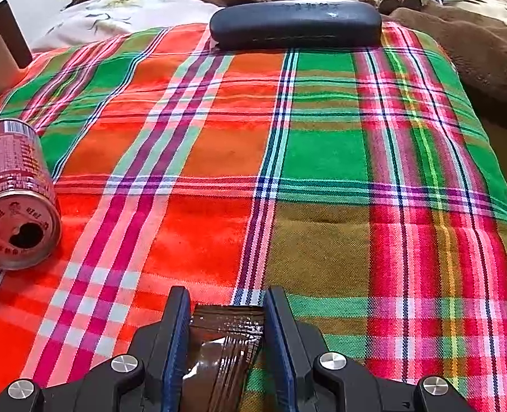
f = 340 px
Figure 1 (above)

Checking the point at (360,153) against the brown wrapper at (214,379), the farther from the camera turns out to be the point at (360,153).
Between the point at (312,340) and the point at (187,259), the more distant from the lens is the point at (187,259).
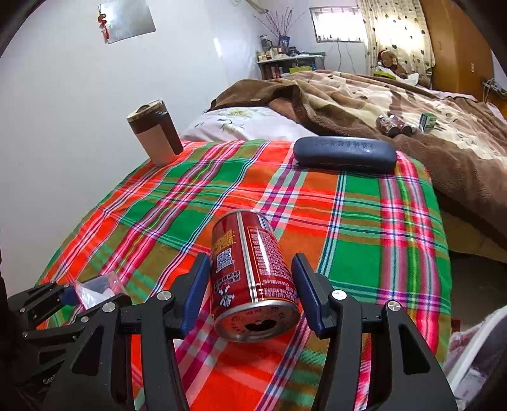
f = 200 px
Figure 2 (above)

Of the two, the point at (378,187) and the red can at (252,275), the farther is the point at (378,187).
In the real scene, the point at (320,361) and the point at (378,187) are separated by 191 millimetres, point to point.
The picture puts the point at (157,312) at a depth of 65 millimetres.
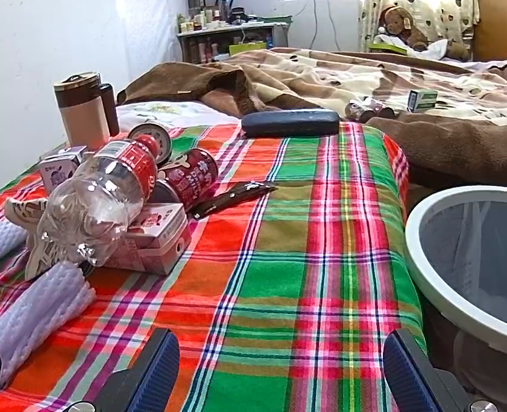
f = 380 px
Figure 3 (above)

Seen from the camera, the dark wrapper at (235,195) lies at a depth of 371 millimetres.
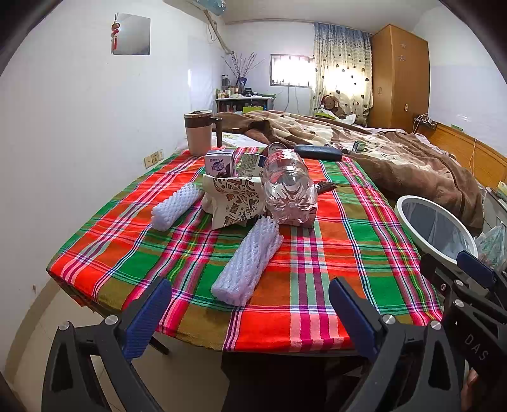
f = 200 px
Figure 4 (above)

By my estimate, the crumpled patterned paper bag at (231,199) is 265 millimetres from the camera.
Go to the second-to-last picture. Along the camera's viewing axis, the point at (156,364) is 94 millimetres out.
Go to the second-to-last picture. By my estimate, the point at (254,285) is 258 millimetres from the camera.
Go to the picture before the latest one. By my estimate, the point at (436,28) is 2328 millimetres from the camera.
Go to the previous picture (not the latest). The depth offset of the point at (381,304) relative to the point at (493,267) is -141 millimetres.
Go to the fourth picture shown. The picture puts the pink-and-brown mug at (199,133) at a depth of 513 millimetres.
